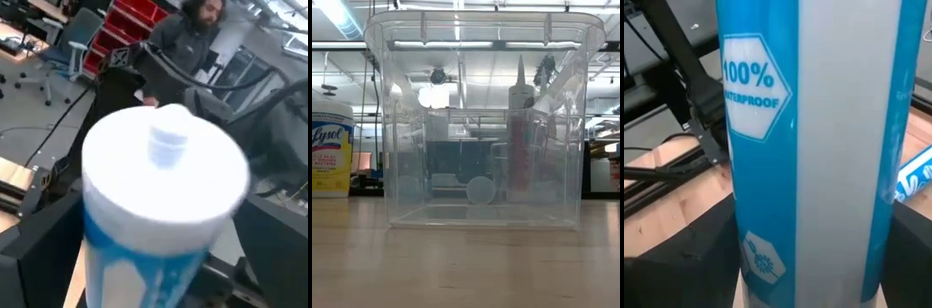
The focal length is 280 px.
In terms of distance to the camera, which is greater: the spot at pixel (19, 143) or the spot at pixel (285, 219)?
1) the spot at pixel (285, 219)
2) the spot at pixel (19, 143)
2)
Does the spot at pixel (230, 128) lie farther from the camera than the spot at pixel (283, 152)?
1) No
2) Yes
2)
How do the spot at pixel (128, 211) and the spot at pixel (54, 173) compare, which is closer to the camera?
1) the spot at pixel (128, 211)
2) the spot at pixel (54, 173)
1)
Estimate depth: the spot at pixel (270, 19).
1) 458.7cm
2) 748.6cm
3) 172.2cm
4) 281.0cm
1)
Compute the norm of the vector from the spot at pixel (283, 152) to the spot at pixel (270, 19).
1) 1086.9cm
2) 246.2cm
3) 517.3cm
3)
